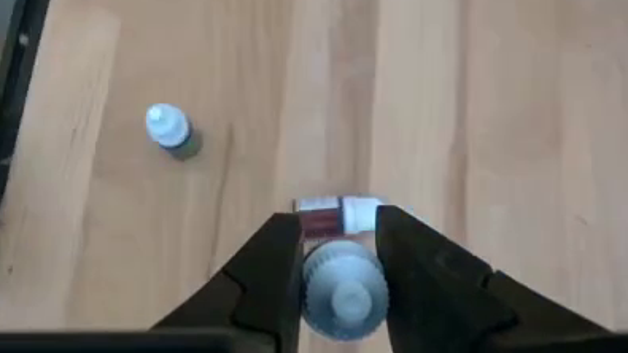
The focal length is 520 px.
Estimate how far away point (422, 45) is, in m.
0.266
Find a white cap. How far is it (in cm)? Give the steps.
Location: (167, 124)
Endpoints: (147, 125), (189, 125)
Apparent size = 189 - 147 = 42 px
Actual size ≈ 1.8 cm
Depth = focal length · actual size / apparent size = 520 · 1.8 / 42 = 22.3 cm
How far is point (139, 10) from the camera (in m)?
0.279
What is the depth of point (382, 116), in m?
0.258
